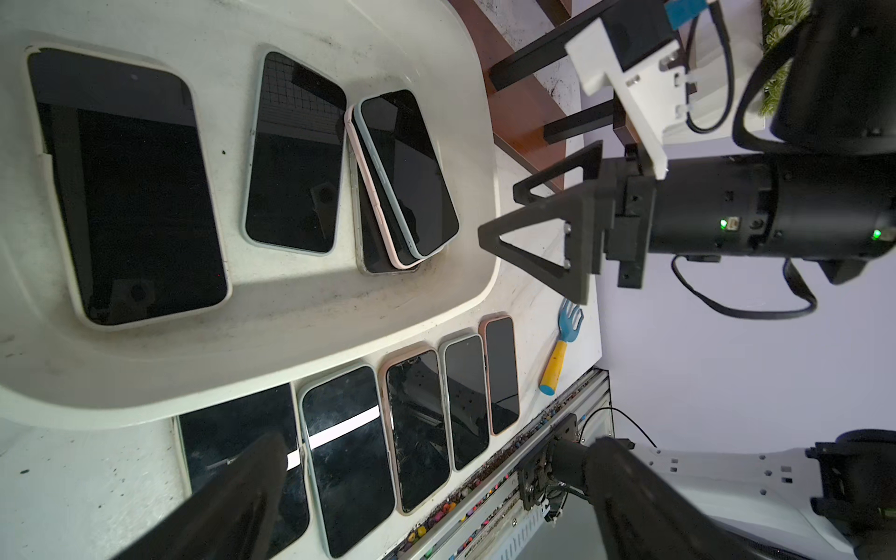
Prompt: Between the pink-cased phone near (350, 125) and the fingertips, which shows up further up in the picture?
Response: the pink-cased phone near (350, 125)

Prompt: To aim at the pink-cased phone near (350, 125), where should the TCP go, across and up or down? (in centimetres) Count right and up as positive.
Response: -8.2, +7.3

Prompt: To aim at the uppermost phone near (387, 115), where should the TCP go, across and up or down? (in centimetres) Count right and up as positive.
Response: -5.0, +8.0

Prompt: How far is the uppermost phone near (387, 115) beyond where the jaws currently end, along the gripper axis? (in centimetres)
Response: 26.6

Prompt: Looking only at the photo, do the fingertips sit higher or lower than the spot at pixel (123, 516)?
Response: higher

